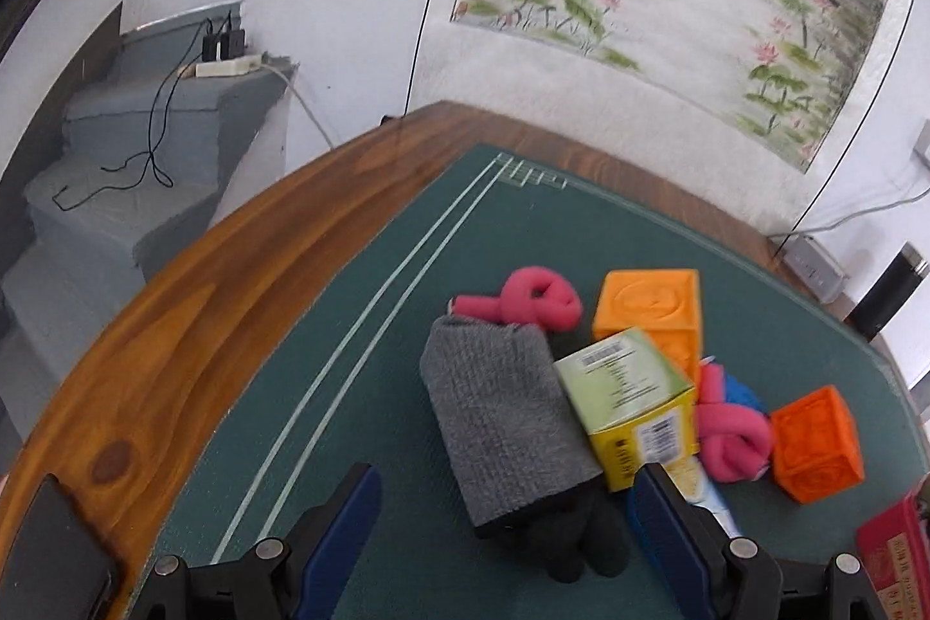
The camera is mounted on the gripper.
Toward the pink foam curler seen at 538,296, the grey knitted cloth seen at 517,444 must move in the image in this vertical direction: up.
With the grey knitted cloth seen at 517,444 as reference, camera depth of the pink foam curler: farther.
